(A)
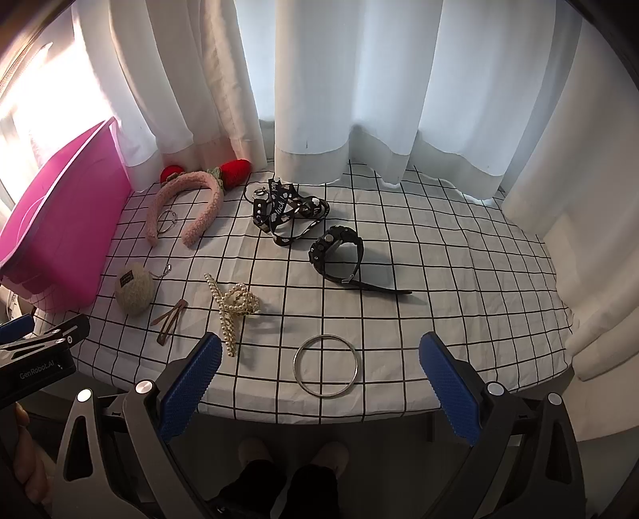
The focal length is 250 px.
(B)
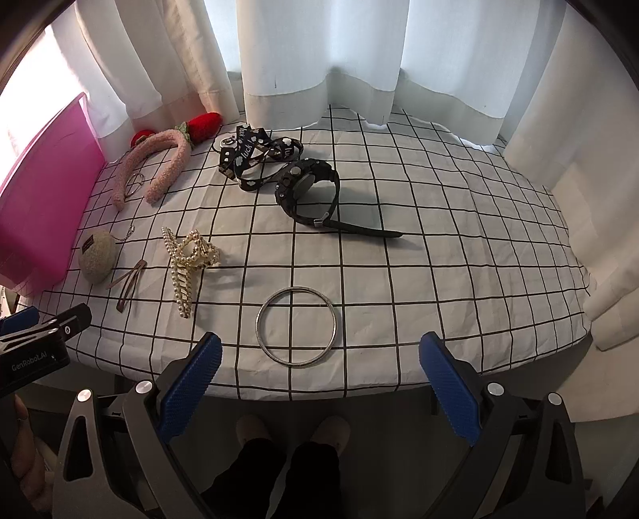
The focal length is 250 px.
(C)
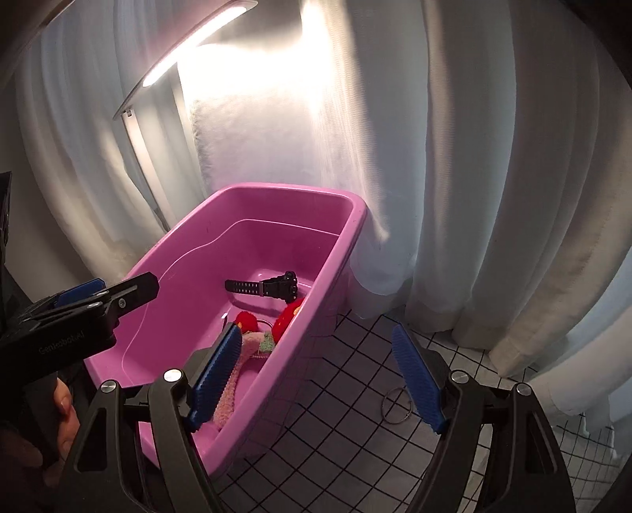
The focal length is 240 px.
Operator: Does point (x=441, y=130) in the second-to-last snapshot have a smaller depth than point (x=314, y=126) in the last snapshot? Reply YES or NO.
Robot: NO.
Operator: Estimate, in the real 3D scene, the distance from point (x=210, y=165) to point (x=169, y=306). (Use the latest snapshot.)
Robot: 224 millimetres.
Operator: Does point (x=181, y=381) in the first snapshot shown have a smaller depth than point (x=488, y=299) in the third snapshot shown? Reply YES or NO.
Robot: YES.
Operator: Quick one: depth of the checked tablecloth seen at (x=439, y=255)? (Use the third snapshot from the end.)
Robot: 340 millimetres.
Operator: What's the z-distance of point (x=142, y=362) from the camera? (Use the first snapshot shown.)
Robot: 240 millimetres.
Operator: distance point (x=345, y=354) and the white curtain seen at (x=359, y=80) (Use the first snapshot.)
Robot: 392 millimetres.
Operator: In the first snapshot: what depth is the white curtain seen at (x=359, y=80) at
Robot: 293 millimetres.
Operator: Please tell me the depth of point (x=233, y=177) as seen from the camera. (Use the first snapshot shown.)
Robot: 380 millimetres.
